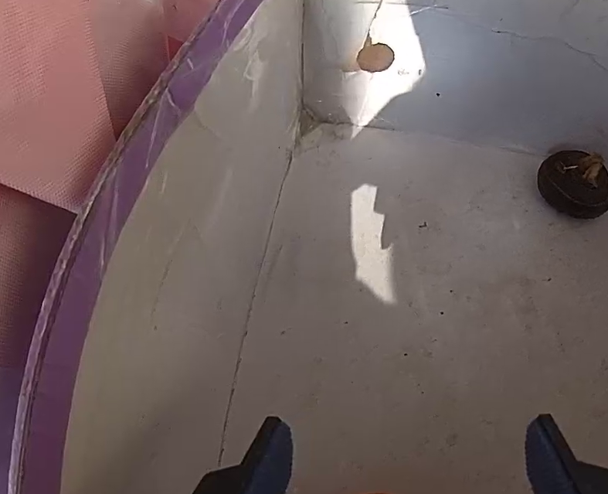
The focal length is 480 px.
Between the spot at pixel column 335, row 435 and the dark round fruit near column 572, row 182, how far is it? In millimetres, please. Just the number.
165
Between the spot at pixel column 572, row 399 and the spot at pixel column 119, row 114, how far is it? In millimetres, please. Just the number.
204
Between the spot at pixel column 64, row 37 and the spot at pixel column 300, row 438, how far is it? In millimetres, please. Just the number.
163
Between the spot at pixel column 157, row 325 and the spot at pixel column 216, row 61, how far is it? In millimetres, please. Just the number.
78
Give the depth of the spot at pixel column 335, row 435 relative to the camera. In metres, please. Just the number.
0.180
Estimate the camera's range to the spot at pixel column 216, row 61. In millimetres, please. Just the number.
134
